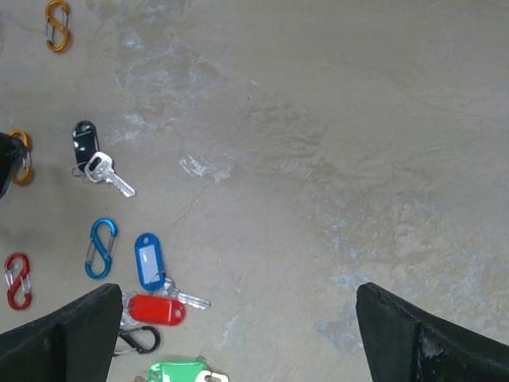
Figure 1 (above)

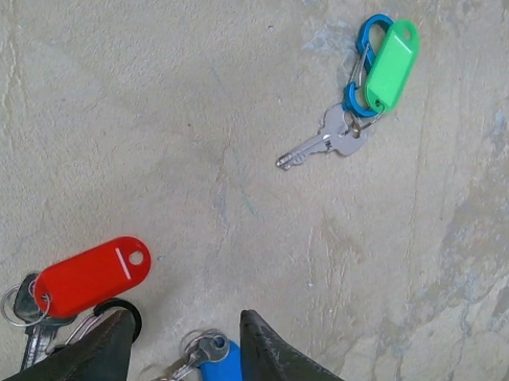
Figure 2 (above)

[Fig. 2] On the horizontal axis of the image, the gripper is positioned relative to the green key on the left.
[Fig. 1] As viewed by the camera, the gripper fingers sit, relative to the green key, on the right.
